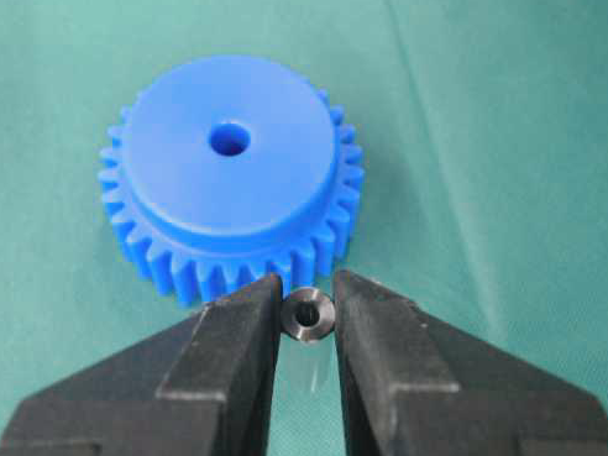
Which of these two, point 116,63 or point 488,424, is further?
point 116,63

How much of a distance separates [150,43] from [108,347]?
0.115m

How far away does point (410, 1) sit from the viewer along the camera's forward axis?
0.989ft

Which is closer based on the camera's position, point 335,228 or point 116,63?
point 335,228

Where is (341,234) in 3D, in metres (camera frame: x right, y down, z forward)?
(0.010, 0.002, 0.206)

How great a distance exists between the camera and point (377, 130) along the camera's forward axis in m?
0.267

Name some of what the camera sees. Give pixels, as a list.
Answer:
- shaft [310,313]

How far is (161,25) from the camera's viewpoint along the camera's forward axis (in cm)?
29.2

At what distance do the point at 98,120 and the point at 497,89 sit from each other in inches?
5.36

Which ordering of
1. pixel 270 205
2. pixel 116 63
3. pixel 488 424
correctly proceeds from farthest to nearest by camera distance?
1. pixel 116 63
2. pixel 270 205
3. pixel 488 424

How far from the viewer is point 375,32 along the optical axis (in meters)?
0.292

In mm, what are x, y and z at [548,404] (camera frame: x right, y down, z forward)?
(26, 19, 84)

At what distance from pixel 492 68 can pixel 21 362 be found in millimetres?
184

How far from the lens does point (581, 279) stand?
0.787ft

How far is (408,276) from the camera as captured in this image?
9.49 inches

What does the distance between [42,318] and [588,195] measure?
17.2 centimetres

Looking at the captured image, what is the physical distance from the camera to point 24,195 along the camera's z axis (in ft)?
0.832

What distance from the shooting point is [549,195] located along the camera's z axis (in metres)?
0.255
